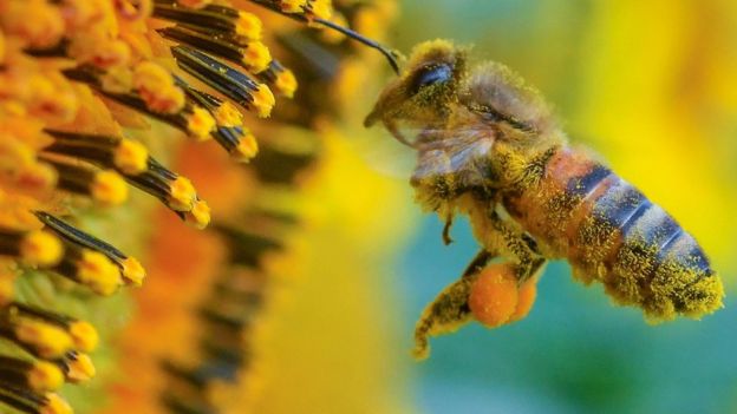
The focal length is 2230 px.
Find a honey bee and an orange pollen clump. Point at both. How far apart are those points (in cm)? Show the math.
Honey bee: at (528, 199), depth ≈ 7.8 cm
Orange pollen clump: at (494, 295), depth ≈ 7.8 cm
Offset in the image plane ≈ 0.4 cm
Depth offset = 7.8 - 7.8 = 0.0 cm
Straight-line distance = √(offset in the image plane² + depth offset²) = √(0.4² + 0.0²) = 0.4 cm
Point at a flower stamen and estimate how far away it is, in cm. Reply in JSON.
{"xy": [226, 80], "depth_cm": 7.7}
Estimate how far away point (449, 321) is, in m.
0.080
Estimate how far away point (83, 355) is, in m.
0.075
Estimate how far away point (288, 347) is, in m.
0.106
